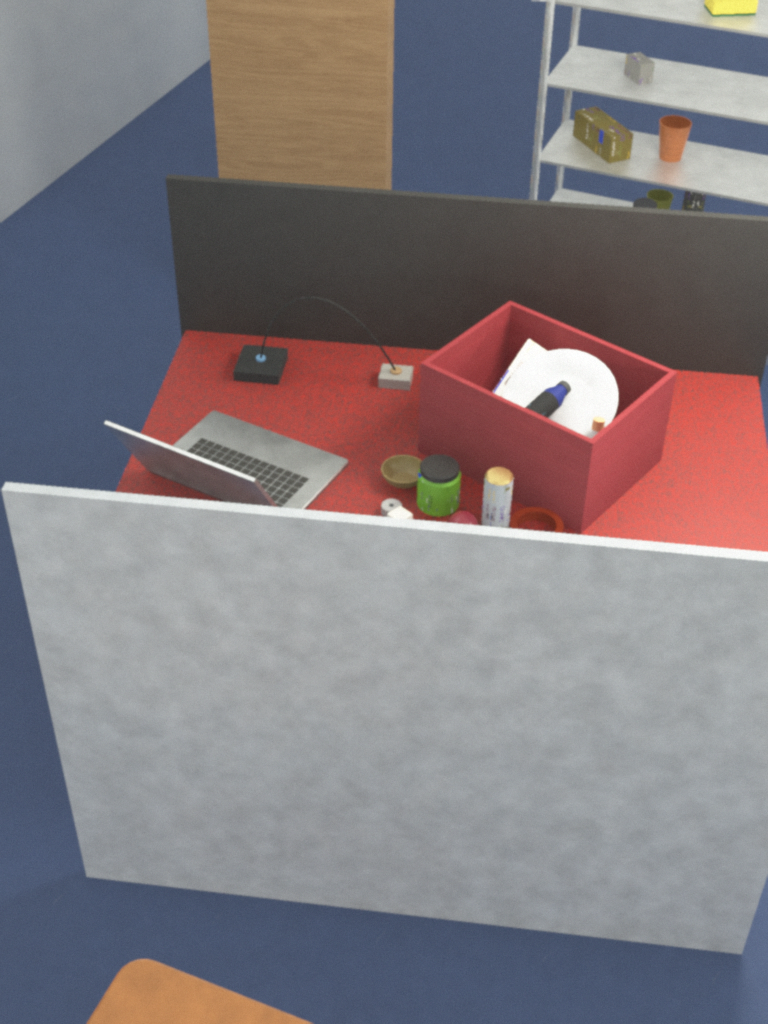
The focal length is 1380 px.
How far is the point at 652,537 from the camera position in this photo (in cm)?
265.5

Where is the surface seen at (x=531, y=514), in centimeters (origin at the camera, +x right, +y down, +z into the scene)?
(28.6, 0.5, 267.8)

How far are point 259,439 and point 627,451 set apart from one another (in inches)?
29.63

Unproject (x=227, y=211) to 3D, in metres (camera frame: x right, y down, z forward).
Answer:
(-0.337, -0.647, 2.971)

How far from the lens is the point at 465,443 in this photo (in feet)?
9.000

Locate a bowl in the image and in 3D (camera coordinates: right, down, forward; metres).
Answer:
[401, 471], at (0.035, -0.082, 2.792)

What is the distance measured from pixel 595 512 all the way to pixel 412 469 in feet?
1.249

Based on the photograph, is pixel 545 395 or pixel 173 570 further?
pixel 545 395

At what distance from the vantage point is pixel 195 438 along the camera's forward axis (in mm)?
2856

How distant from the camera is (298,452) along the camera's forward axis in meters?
2.825

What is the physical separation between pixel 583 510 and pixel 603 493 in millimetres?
69

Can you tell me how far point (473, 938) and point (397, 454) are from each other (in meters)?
0.979

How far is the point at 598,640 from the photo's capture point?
86.74 inches

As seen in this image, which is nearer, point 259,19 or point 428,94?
point 259,19

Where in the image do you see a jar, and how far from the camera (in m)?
(438, 485), 2.640 m

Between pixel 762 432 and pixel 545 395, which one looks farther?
pixel 762 432

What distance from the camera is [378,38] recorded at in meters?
3.775

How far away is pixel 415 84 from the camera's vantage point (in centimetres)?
581.3

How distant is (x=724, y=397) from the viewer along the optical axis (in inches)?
118.39
